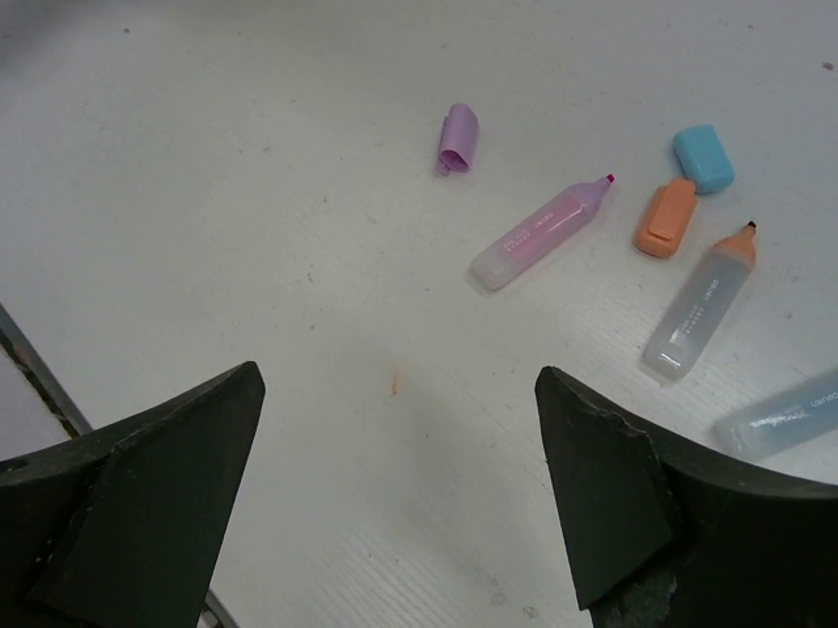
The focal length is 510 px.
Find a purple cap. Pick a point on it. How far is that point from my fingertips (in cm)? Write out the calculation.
Where the fingertips would meet: pixel (397, 379), depth ≈ 14.9 cm
Purple cap: pixel (458, 143), depth ≈ 32.0 cm
Ahead = object depth - fingertip depth = 32.0 - 14.9 = 17.1 cm
Right of the fingertips ≈ 3.1 cm
Down from the fingertips ≈ -12.8 cm
Distance = √(ahead² + right² + down²) = √(17.1² + 3.1² + (-12.8)²) = 21.6 cm
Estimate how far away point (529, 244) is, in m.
0.29
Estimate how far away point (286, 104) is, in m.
0.38
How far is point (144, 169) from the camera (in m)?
0.37
